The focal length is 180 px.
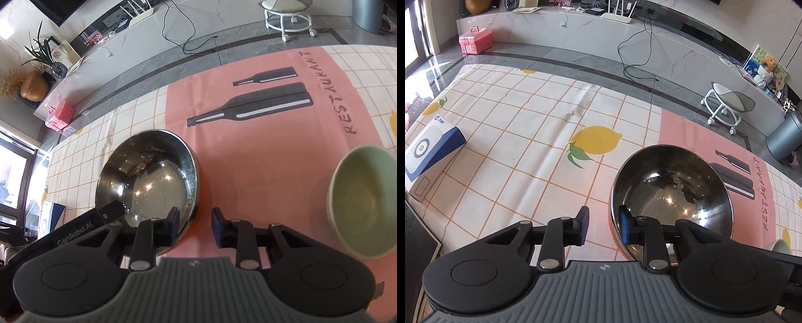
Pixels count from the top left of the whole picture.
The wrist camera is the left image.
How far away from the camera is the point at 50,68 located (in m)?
1.14

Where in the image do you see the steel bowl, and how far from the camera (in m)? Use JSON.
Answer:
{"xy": [149, 179], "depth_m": 0.177}

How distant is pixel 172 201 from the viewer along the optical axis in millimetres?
158

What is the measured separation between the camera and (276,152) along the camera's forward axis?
7.47 inches

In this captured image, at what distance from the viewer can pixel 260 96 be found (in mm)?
221

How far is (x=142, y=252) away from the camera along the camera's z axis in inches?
2.48

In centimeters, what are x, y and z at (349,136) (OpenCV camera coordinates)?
(17.7, -3.6, 15.7)

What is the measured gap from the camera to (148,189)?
17.5 centimetres

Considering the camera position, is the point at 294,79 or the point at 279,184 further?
the point at 294,79

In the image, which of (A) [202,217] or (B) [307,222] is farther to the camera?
(A) [202,217]

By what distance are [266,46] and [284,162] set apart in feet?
2.92

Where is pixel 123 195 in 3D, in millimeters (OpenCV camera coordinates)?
(-72, 28, 176)

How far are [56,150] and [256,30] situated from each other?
1.16m

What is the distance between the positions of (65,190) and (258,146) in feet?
1.30

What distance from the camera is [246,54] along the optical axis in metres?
0.80

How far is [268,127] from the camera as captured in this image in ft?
0.67

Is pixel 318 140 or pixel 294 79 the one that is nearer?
pixel 318 140

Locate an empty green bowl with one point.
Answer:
[365,208]

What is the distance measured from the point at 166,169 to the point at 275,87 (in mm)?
179
